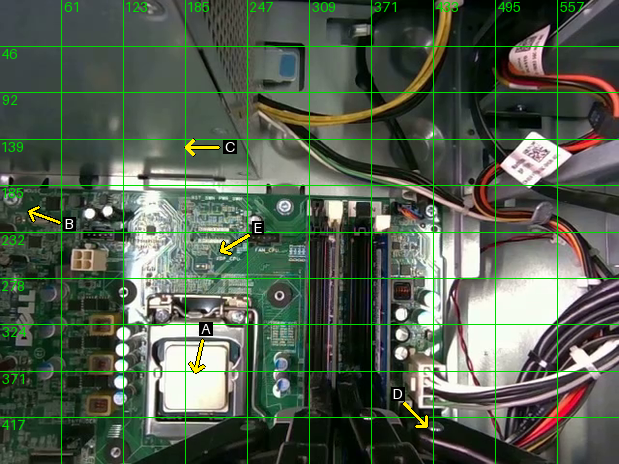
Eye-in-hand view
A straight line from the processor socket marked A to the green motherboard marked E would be 6 cm long.
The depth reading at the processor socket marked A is 18 cm.
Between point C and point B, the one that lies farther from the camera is point B.
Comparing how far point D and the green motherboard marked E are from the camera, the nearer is point D.
